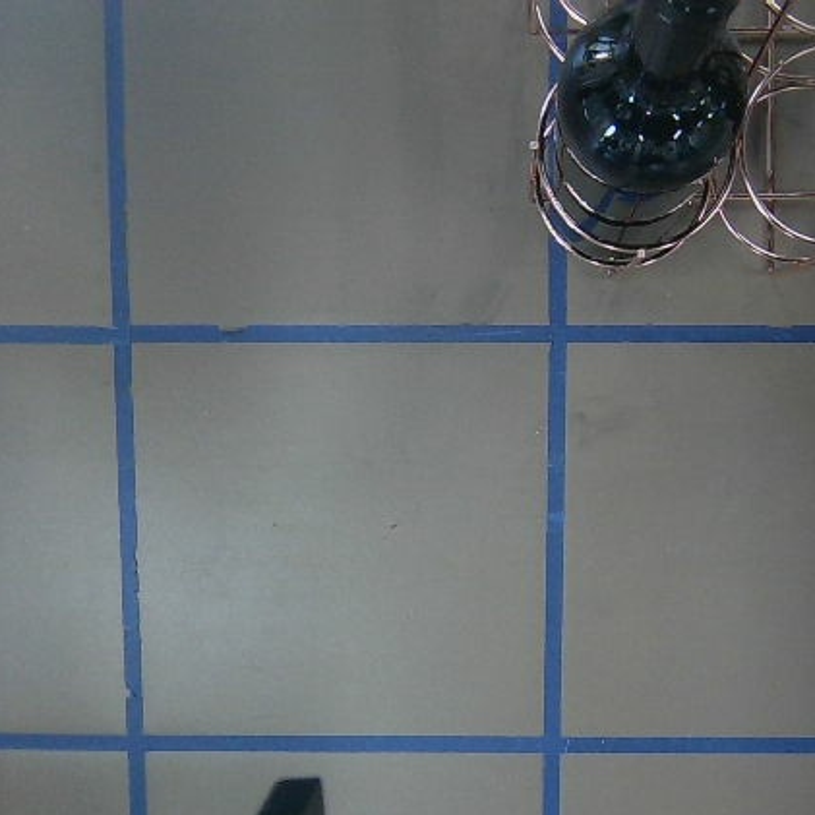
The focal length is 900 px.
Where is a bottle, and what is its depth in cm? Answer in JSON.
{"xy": [651, 78], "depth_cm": 30.7}
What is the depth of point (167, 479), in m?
0.52
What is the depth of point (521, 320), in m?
0.51
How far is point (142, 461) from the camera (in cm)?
51.5
